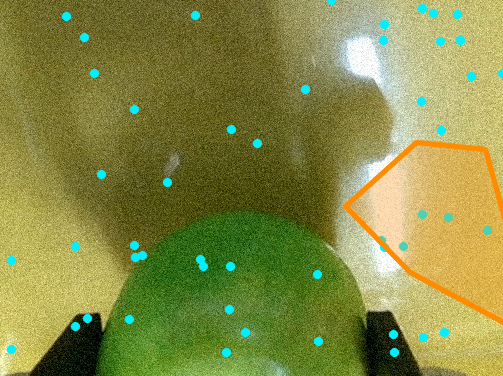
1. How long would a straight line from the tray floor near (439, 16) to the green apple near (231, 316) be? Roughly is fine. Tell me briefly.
About 107 millimetres.
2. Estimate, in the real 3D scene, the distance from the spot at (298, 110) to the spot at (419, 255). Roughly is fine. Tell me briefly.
Around 71 millimetres, point to point.
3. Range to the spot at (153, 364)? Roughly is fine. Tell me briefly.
Around 125 millimetres.
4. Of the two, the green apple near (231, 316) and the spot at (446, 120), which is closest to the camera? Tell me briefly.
Looks like the green apple near (231, 316).
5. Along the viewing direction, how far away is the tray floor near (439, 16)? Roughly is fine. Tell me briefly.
Depth: 153 millimetres.
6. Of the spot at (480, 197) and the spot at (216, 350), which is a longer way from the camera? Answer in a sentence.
The spot at (480, 197) is deeper.
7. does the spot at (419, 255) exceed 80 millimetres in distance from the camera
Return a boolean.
true
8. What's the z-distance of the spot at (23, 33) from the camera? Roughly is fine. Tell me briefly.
160 millimetres.
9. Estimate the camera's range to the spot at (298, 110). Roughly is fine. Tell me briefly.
About 168 millimetres.
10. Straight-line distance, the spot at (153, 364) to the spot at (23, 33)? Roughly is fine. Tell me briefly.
Estimated: 108 millimetres.
